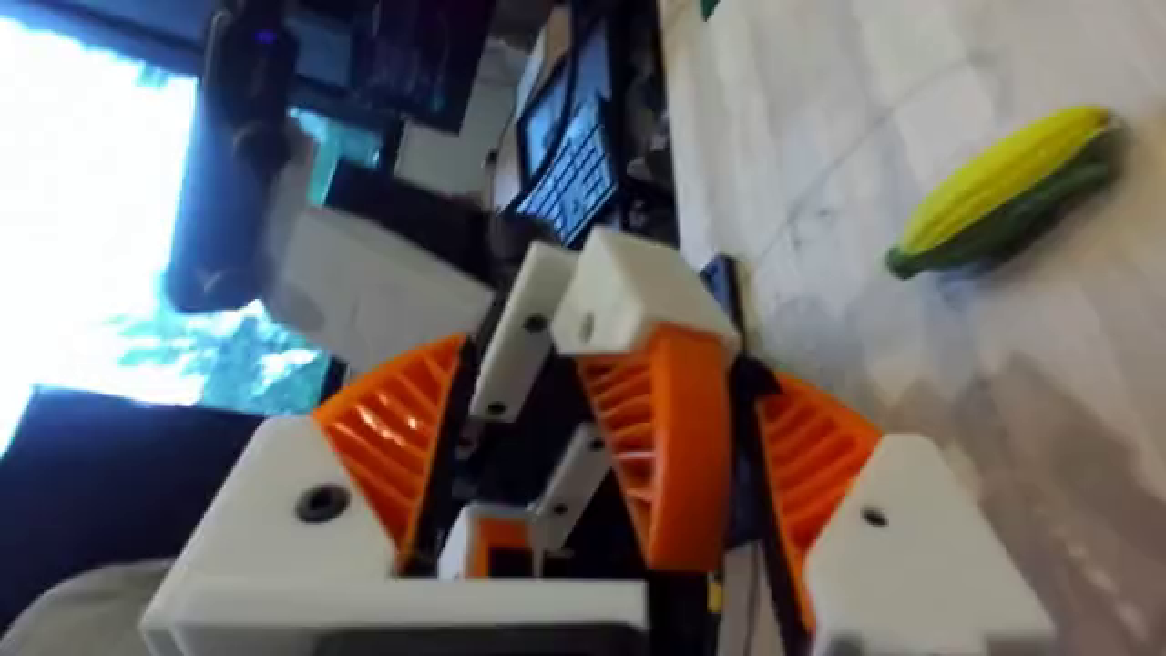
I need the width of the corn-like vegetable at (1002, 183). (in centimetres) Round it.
4
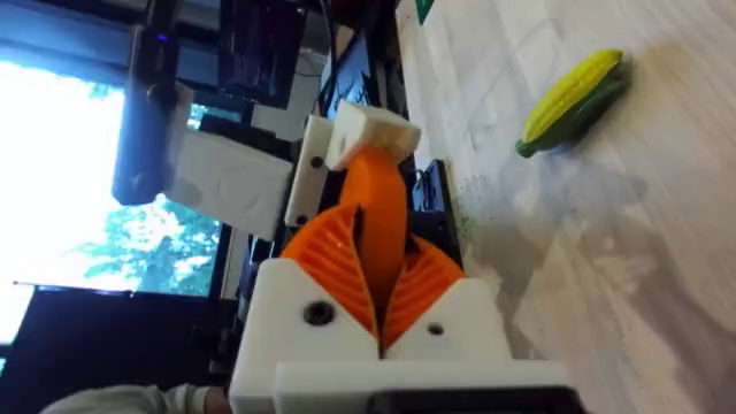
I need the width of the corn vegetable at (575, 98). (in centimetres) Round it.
4
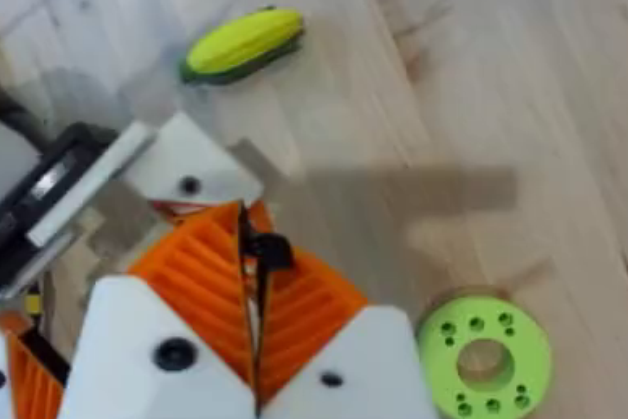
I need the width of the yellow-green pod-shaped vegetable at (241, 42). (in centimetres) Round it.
4
